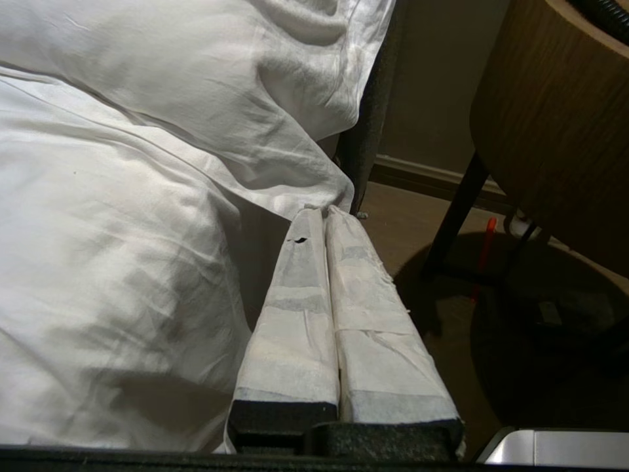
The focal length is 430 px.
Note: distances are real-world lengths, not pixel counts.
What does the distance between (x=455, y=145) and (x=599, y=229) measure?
2.156 ft

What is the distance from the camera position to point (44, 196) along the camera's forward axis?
0.717ft

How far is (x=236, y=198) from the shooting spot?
0.277m

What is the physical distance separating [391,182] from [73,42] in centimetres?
87.8

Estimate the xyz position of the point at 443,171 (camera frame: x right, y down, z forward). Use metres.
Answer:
(0.304, -0.154, 1.038)

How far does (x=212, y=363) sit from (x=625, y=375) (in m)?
0.809

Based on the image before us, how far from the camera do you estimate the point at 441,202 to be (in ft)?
3.469

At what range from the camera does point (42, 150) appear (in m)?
0.234

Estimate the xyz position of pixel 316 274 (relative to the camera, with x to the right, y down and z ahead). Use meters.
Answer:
(0.000, 0.009, 0.105)

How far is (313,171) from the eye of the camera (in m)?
0.300

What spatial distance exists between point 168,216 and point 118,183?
3.4cm

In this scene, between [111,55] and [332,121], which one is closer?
[111,55]

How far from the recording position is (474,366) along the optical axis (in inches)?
32.38

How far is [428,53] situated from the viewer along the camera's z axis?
2.617ft

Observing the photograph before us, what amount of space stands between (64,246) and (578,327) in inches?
36.05

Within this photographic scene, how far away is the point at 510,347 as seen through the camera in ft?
2.675

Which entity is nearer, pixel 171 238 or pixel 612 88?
pixel 171 238

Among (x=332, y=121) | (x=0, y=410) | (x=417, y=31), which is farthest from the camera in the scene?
(x=417, y=31)

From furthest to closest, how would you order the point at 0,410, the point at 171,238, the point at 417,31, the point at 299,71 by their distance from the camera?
the point at 417,31 > the point at 299,71 > the point at 171,238 > the point at 0,410

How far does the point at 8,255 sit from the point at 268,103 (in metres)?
0.167

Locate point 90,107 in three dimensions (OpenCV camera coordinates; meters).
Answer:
(-0.142, -0.082, 0.258)

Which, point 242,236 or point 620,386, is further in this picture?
point 620,386

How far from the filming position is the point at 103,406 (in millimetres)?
193
